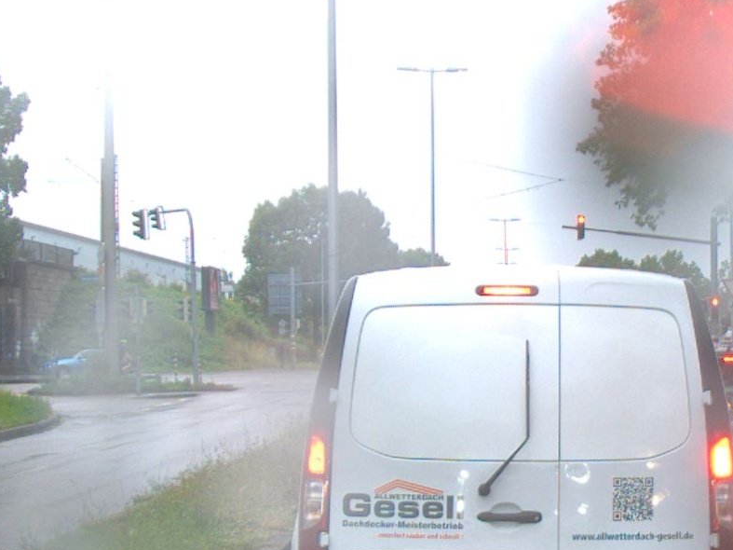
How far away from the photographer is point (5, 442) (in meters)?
29.2

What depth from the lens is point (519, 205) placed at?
214 inches

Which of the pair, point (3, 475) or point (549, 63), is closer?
point (549, 63)

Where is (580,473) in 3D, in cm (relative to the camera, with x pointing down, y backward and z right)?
(69, -540, 78)

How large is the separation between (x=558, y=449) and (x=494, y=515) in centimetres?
33

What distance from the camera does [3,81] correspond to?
3445 centimetres

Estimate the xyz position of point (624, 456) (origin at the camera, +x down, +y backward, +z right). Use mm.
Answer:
(629, -5406, 940)

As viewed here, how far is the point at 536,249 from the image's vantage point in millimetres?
5456

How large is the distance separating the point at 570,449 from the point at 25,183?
94.3 feet

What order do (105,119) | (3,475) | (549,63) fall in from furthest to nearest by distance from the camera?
(105,119) > (3,475) > (549,63)

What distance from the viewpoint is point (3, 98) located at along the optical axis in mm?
33912

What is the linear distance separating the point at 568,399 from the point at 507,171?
82 cm

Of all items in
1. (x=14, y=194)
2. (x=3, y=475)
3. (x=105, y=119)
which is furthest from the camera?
(x=105, y=119)

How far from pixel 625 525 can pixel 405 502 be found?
2.63 feet

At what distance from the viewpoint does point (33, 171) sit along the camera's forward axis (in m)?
32.8

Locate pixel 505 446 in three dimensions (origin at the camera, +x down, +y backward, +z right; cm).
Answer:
(59, -544, 50)

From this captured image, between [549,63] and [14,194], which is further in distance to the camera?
[14,194]

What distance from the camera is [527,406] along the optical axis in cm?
543

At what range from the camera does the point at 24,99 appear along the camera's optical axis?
113 ft

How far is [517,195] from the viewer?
5497mm

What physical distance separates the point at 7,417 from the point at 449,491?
28.1 metres

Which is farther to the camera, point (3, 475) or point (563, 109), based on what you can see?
point (3, 475)

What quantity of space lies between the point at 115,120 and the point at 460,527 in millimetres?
49780
